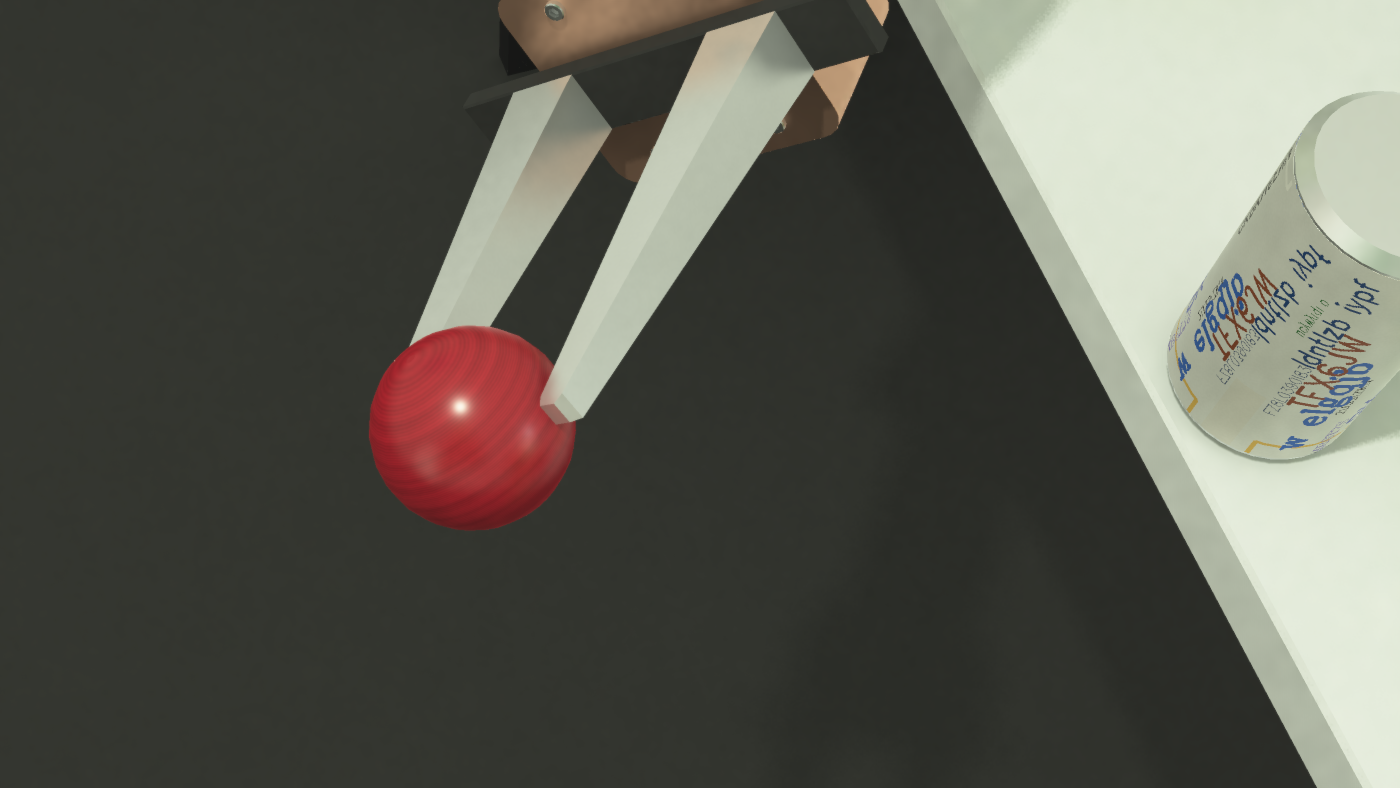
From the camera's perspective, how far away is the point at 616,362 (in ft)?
1.191

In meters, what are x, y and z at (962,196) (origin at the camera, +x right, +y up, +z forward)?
(0.195, 0.147, 1.407)

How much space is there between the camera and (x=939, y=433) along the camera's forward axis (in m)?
1.312

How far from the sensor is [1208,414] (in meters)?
0.624

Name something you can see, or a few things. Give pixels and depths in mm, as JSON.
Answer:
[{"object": "ball", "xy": [468, 429], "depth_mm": 349}]

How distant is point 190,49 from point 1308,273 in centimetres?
103.5

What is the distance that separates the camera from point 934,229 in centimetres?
139.1

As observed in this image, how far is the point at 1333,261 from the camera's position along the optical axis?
53.6 centimetres

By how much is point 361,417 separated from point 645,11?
881 millimetres

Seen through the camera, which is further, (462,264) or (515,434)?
(462,264)

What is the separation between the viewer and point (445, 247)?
1.340 meters

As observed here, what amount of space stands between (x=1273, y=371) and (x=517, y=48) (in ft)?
2.940

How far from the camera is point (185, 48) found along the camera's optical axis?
4.578 feet

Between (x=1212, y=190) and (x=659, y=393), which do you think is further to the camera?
(x=659, y=393)

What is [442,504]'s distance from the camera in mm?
355

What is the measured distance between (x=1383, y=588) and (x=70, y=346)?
92.6 centimetres

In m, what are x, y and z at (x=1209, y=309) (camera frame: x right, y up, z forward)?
(0.162, 0.027, 0.604)

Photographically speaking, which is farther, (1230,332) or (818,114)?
(1230,332)
